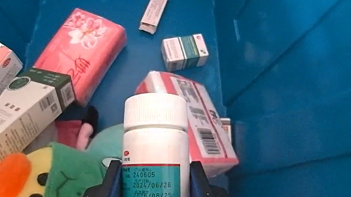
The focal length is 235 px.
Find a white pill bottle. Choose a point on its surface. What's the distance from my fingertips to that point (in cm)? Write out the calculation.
Where the fingertips would meet: pixel (157, 170), depth ~ 12.9 cm
White pill bottle: pixel (155, 151), depth ~ 9.9 cm
Forward = object depth - fingertip depth = 9.9 - 12.9 = -3.0 cm
Right of the fingertips ~ -0.1 cm
Down from the fingertips ~ -1.7 cm
Straight-line distance = sqrt(forward**2 + right**2 + down**2) = sqrt((-3.0)**2 + (-0.1)**2 + (-1.7)**2) = 3.4 cm
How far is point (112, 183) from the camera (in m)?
0.096
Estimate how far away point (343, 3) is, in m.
0.109
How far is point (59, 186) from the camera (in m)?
0.138
